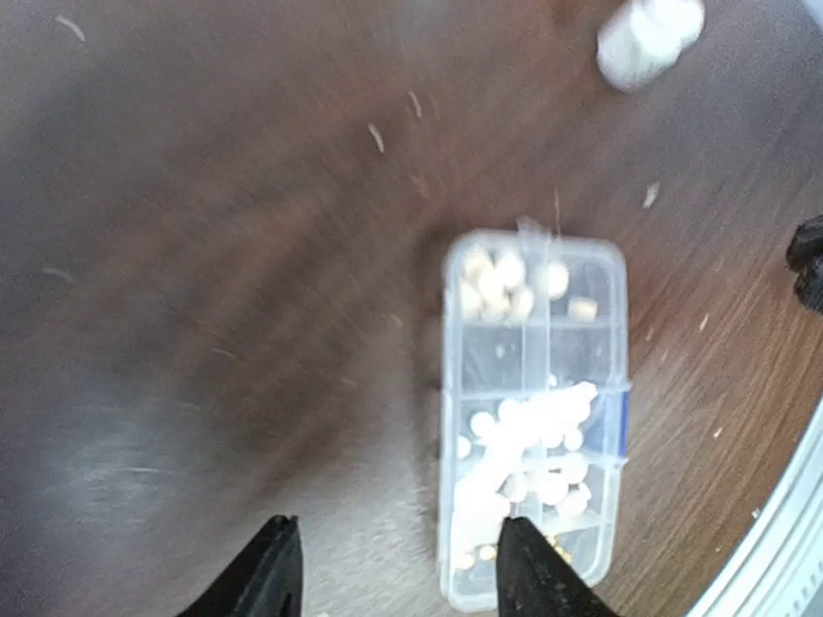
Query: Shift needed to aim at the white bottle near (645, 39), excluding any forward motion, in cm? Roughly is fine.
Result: 11 centimetres to the right and 12 centimetres up.
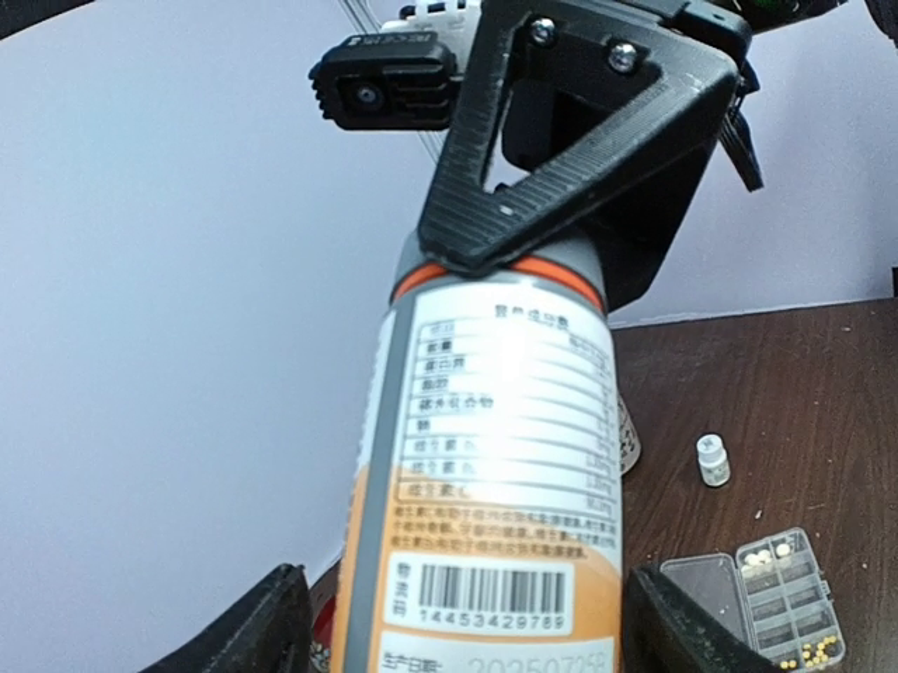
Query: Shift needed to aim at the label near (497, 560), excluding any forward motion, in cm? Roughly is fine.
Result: 0 centimetres to the right and 3 centimetres up.
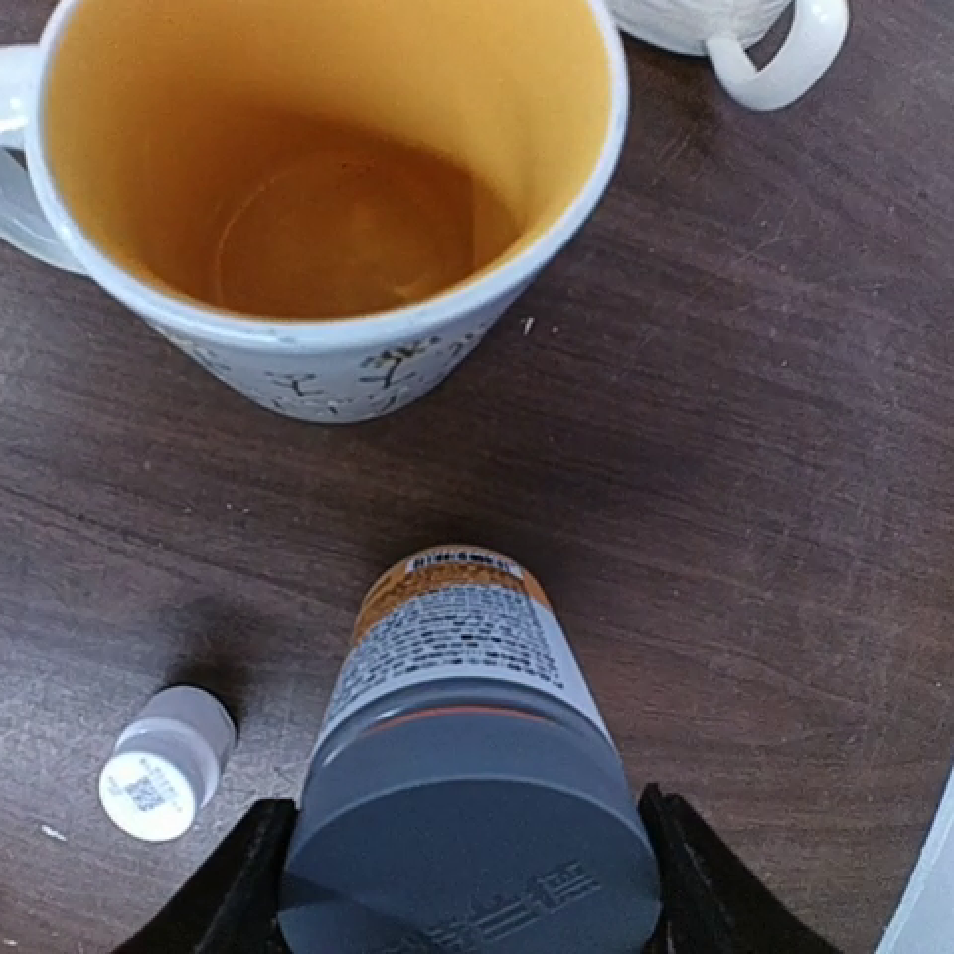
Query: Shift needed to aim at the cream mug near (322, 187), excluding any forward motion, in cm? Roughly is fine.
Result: 4 centimetres to the left and 9 centimetres up.
